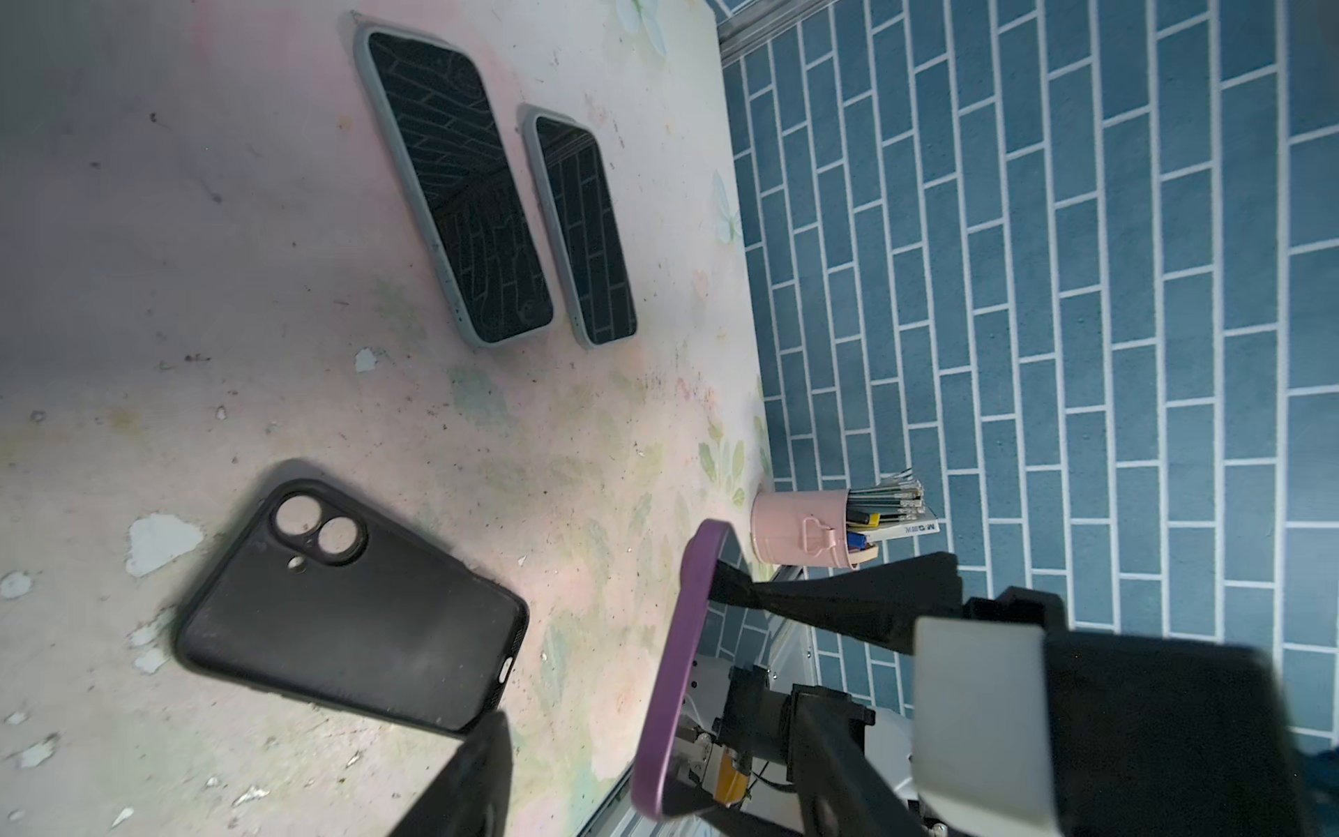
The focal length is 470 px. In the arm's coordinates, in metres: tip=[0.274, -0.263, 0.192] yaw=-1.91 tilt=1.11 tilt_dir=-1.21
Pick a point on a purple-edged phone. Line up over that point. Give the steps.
Purple-edged phone: at (713, 545)
Going straight down, the gripper lands at: (647, 730)
Error right in the picture ≈ 0.029 m
Error up in the picture ≈ 0.033 m
Picture right, in the arm's axes = (cos(yaw), sin(yaw)) = (cos(-1.91), sin(-1.91)) = (-0.333, -0.943)
Picture up, in the arm's axes = (-sin(yaw), cos(yaw)) = (0.943, -0.333)
Move = error right × picture right + error up × picture up = 0.029 × (-0.333, -0.943) + 0.033 × (0.943, -0.333) = (0.021, -0.038) m
Target = tip + move = (0.274, -0.263) + (0.021, -0.038) = (0.295, -0.301) m
Length of the move = √(0.021² + (-0.038)²) = 0.043 m
Lined up before moving (within 0.02 m)? 0.043 ≥ 0.02, so no
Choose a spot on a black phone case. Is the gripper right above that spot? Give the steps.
Black phone case: at (379, 632)
Going straight down, the gripper lands at: (647, 730)
Error right in the picture ≈ 0.042 m, after correcting for the viewing angle (in raw pixels, the point is left of the landing spot)
Error up in the picture ≈ -0.006 m, after correcting for the viewing angle (in raw pixels, the point is above the landing spot)
Picture right, in the arm's axes = (cos(yaw), sin(yaw)) = (cos(-1.91), sin(-1.91)) = (-0.333, -0.943)
Picture up, in the arm's axes = (-sin(yaw), cos(yaw)) = (0.943, -0.333)
Move = error right × picture right + error up × picture up = 0.042 × (-0.333, -0.943) + (-0.006) × (0.943, -0.333) = (-0.020, -0.038) m
Target = tip + move = (0.274, -0.263) + (-0.020, -0.038) = (0.254, -0.301) m
Length of the move = √((-0.020)² + (-0.038)²) = 0.043 m
Lined up (within 0.02 m)? 0.043 ≥ 0.02, so no
